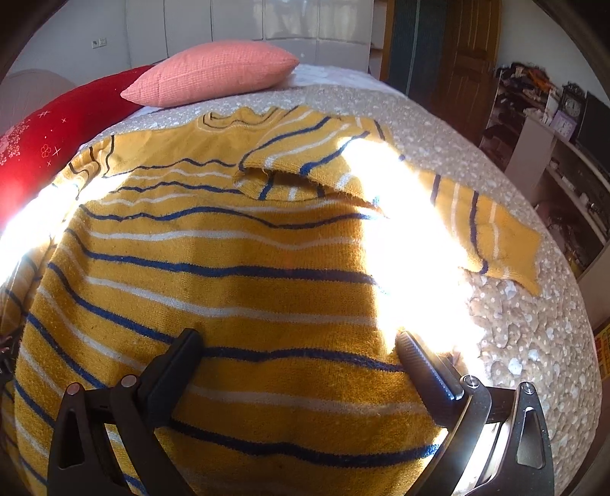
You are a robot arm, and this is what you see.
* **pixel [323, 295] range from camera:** 0.102 meters
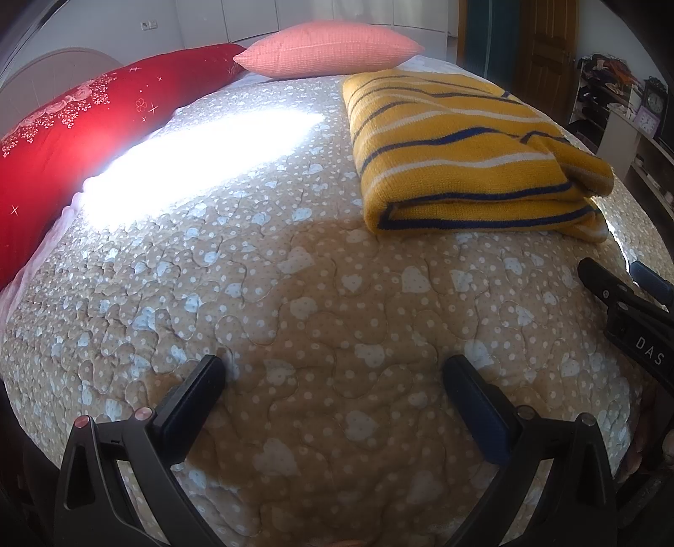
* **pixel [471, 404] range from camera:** 0.074 meters
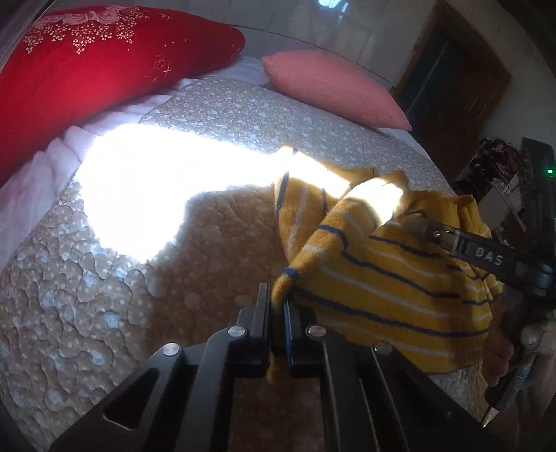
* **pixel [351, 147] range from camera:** 0.376 meters
